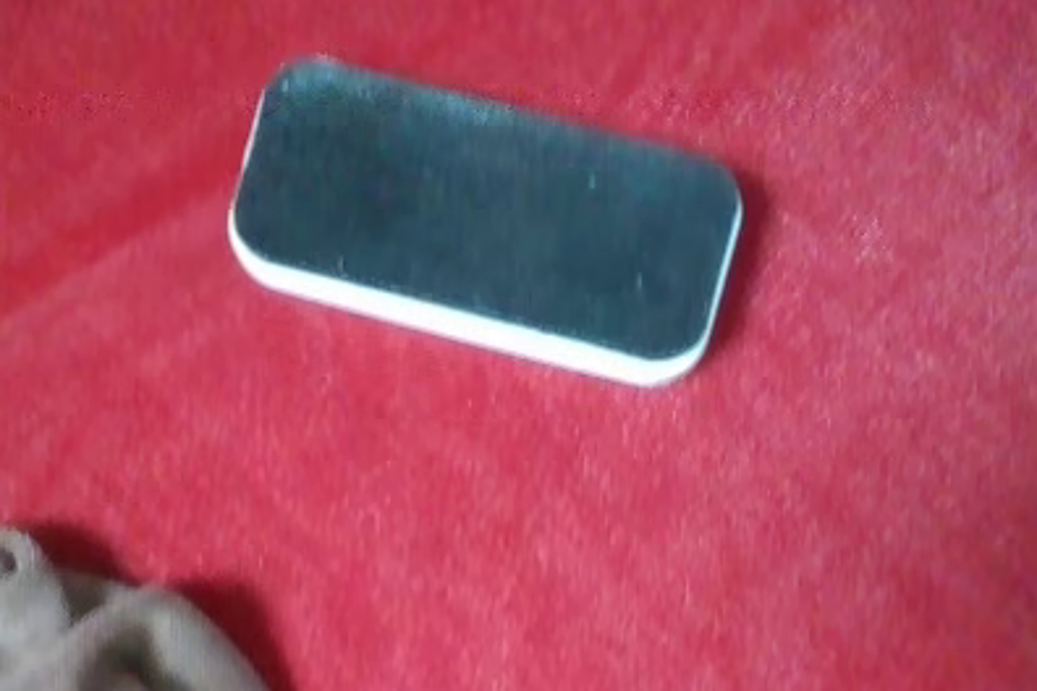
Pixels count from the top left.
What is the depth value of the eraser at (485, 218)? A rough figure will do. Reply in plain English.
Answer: Looks like 41 centimeters.
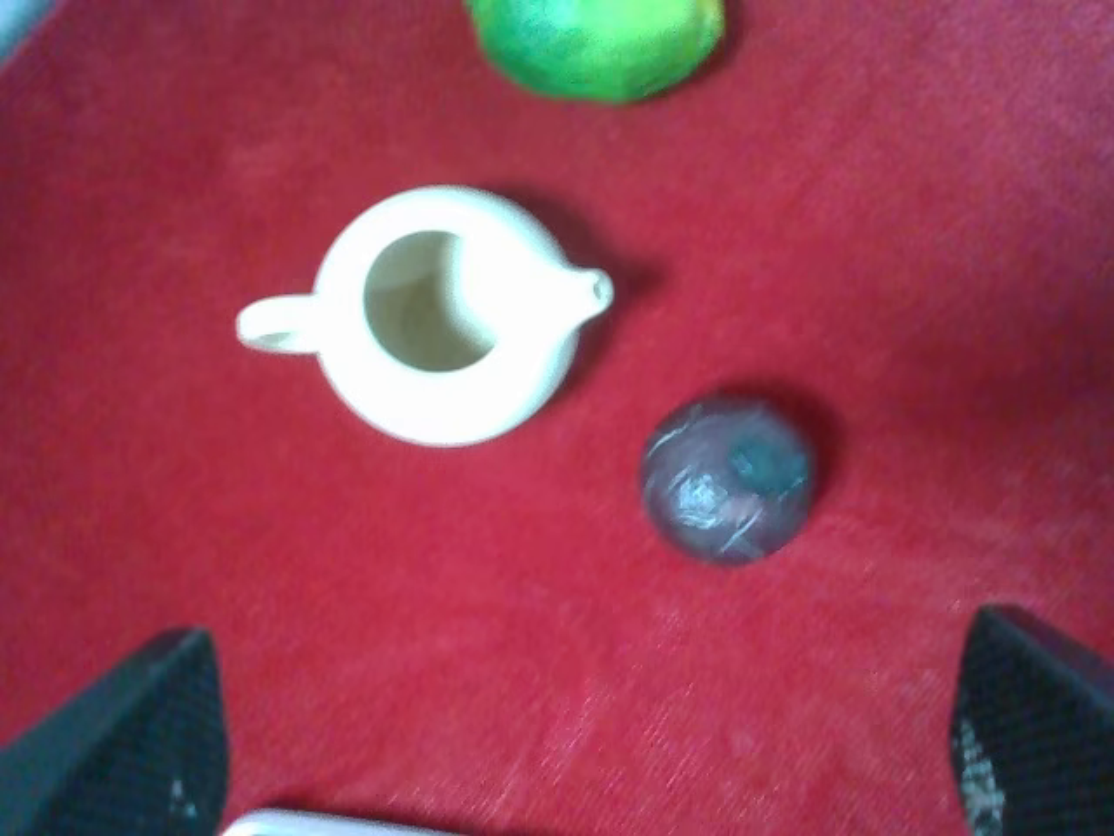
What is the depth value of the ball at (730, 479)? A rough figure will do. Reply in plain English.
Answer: Looks like 34 centimeters.
